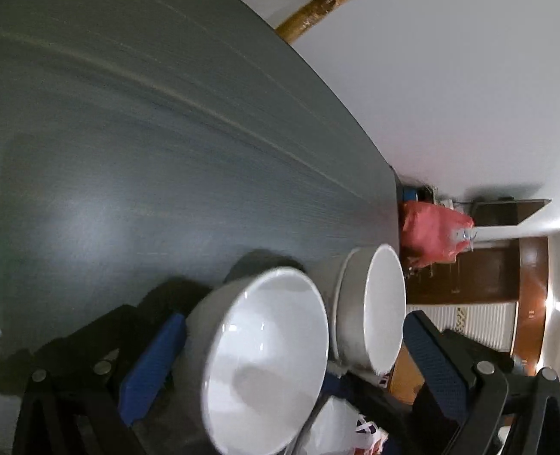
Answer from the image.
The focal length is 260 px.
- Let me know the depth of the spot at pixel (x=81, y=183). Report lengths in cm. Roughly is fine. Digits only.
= 12
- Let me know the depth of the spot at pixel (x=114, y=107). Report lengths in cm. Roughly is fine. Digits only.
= 14
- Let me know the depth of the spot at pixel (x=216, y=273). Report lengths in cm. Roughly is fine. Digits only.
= 21
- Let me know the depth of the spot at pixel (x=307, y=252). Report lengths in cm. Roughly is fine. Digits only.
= 33
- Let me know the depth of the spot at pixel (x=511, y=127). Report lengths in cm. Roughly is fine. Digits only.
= 60
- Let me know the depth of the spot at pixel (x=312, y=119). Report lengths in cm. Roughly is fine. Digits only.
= 35
